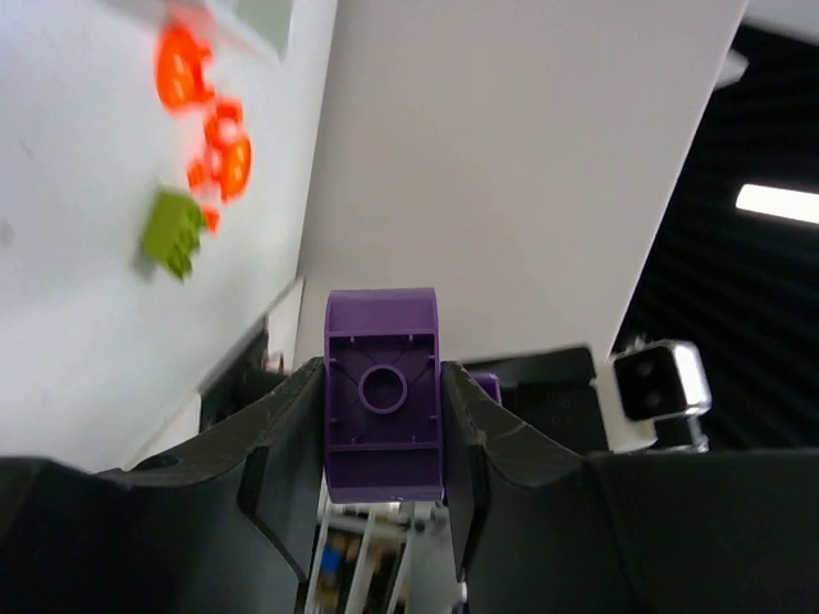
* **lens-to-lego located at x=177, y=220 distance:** 0.298 metres.
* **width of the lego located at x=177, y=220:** 0.032 metres.
